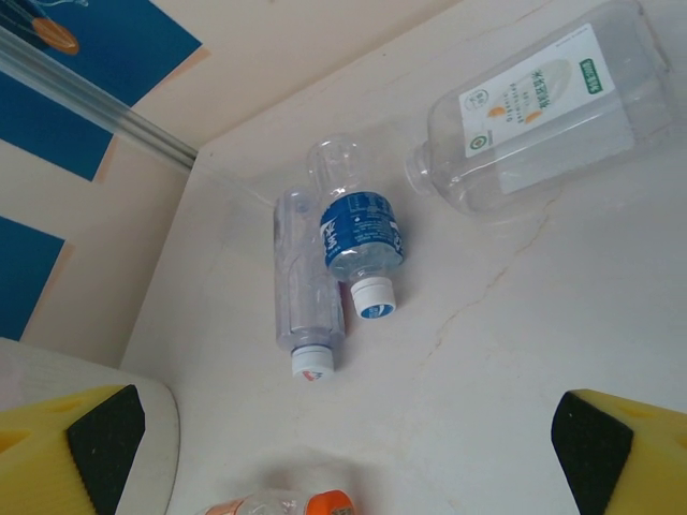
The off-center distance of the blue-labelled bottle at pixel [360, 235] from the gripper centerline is 1.0 centimeters right.
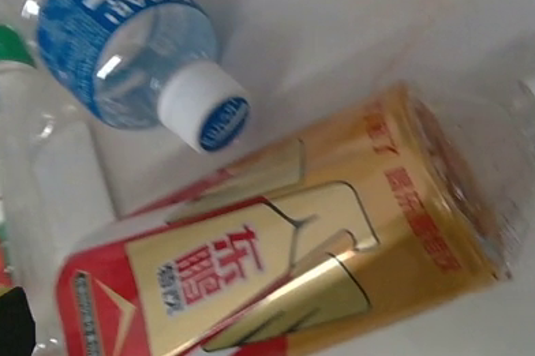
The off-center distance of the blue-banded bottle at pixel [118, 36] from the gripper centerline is 6.5 centimeters left.
